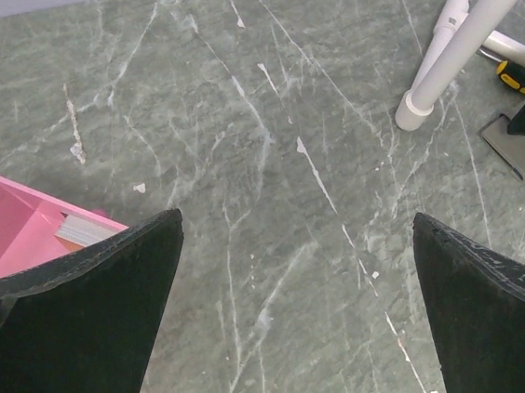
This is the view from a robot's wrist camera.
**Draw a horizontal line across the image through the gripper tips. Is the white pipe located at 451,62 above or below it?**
above

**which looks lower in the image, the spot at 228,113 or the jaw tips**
the jaw tips

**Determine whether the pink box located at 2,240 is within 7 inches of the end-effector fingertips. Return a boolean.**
false

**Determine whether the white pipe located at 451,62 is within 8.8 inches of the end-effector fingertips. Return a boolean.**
false

